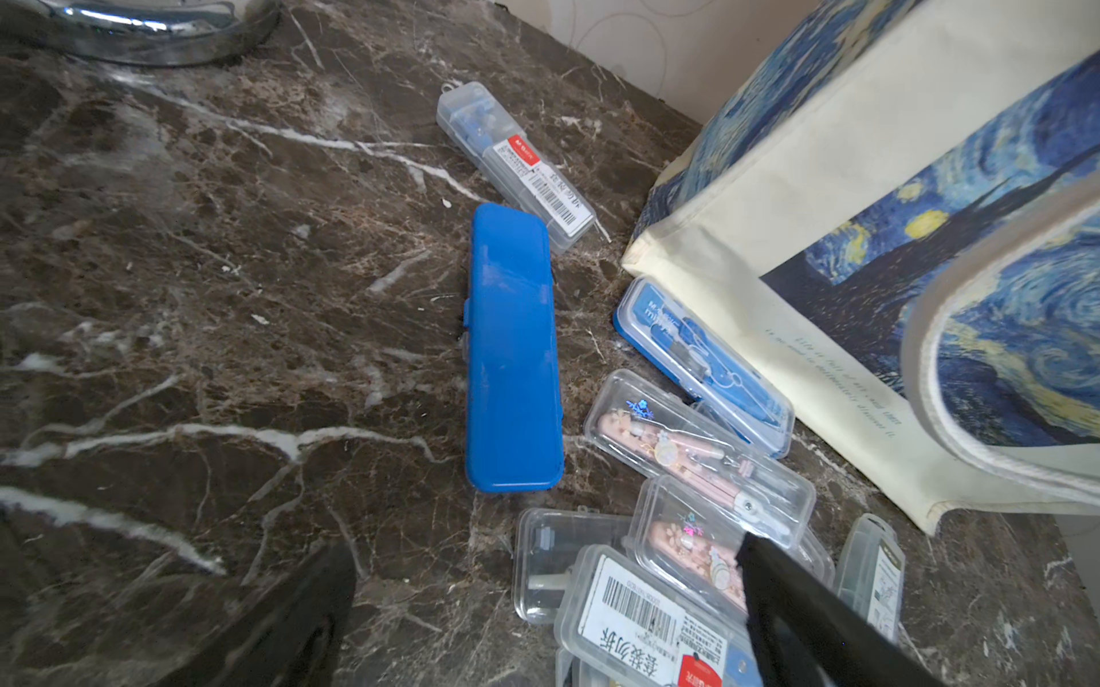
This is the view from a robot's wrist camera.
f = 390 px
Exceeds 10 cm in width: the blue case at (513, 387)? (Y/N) N
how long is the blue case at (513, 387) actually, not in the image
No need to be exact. 16 cm
